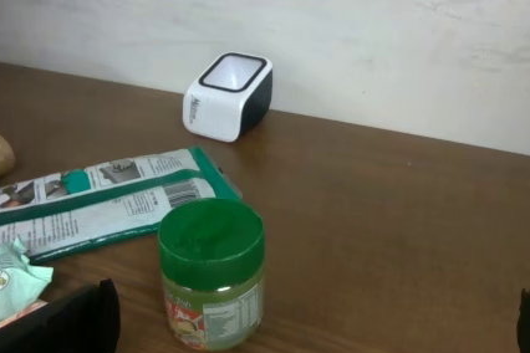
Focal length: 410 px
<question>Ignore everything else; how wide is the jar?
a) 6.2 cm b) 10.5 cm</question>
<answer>a</answer>
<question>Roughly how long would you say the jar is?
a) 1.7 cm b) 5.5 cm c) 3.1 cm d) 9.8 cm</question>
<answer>d</answer>
